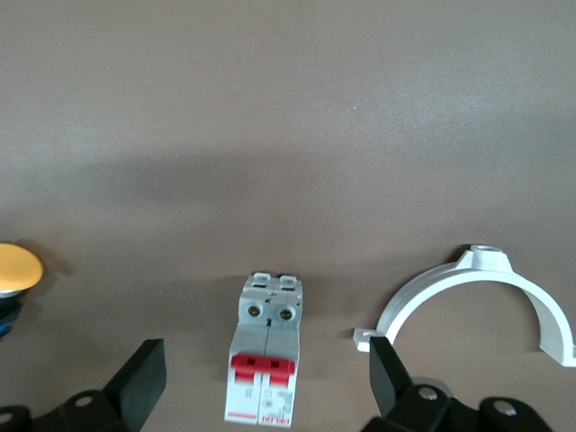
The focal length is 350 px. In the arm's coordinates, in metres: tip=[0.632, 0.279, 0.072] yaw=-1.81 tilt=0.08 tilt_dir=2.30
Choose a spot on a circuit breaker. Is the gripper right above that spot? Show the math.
Circuit breaker: pixel (265, 348)
Where the gripper would land: (272, 313)
Error right in the image ~ -0.003 m
Error up in the image ~ -0.012 m
Image right, in the arm's axes = (cos(yaw), sin(yaw)) = (cos(-1.81), sin(-1.81)) = (-0.237, -0.972)
Image up, in the arm's axes = (-sin(yaw), cos(yaw)) = (0.972, -0.237)
Move = error right * image right + error up * image up = -0.003 * (-0.237, -0.972) + (-0.012) * (0.972, -0.237) = (-0.011, 0.006) m
Target = tip + move = (0.632, 0.279) + (-0.011, 0.006) = (0.621, 0.285) m
Length of the move = sqrt((-0.011)**2 + 0.006**2) = 0.013 m
Lined up (within 0.02 m)? 0.013 < 0.02, so yes
